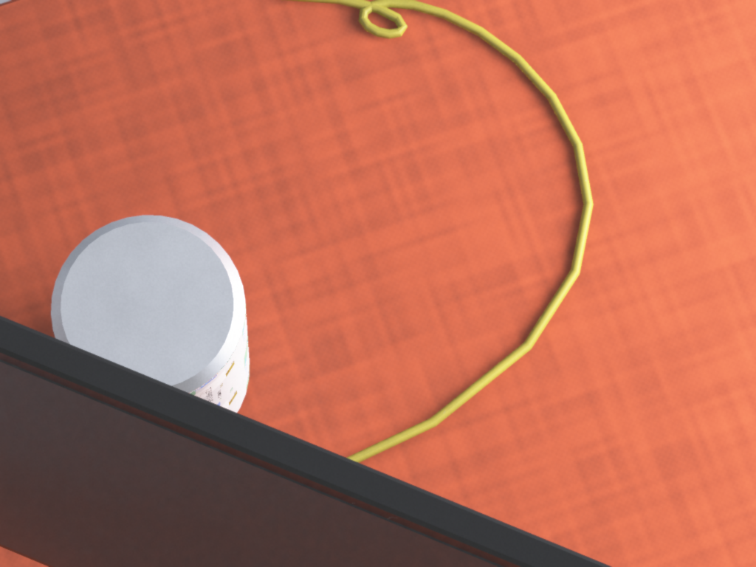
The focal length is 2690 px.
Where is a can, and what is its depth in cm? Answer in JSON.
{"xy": [158, 306], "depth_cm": 102.5}
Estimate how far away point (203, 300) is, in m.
1.026
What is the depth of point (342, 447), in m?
1.125
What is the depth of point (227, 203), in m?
1.151
